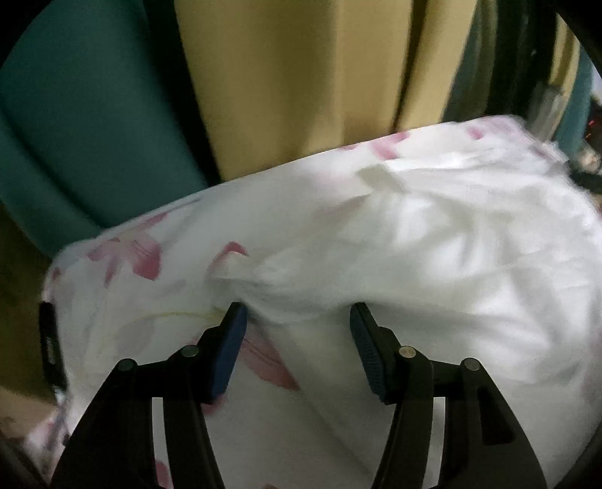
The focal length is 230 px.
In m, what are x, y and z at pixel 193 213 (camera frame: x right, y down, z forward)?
(-0.094, -0.031, 0.194)

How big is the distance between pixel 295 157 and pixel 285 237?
0.292ft

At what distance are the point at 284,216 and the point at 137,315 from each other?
0.470 ft

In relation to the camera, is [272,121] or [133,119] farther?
[272,121]

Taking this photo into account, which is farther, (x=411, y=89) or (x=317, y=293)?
(x=411, y=89)

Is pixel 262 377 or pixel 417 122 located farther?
pixel 417 122

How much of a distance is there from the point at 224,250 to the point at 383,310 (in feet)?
0.390

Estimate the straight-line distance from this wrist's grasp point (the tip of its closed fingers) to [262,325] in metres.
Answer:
0.025

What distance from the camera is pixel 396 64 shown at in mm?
160

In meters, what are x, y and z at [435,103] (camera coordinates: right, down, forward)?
(0.174, -0.184, 0.217)

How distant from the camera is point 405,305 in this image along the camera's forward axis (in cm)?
12.7

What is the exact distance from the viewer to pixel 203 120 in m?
0.148

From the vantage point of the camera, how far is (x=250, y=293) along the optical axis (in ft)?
0.457

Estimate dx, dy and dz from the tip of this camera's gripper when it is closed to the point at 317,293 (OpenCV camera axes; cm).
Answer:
(1.1, -0.9, 0.1)

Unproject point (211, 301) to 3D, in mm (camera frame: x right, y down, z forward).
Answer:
(-59, 37, 149)

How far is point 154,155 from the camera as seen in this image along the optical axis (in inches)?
5.66

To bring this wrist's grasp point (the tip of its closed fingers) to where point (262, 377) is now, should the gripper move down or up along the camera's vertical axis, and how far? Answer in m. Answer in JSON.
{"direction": "down", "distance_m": 0.041}

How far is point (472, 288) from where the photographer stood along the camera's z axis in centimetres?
12.7

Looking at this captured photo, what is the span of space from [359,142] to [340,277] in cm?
17.3

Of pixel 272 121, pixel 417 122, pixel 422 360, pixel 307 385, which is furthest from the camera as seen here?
pixel 417 122

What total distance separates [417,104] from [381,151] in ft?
0.267

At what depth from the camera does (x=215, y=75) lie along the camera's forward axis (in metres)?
0.111

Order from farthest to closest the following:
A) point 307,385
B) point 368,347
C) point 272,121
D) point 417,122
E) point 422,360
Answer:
1. point 417,122
2. point 272,121
3. point 307,385
4. point 368,347
5. point 422,360

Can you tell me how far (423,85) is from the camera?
0.182 m

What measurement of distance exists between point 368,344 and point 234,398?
0.086 meters

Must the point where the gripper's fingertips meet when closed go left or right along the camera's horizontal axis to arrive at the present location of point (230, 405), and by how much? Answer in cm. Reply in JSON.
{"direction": "left", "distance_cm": 4.0}

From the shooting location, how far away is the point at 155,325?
0.458 ft
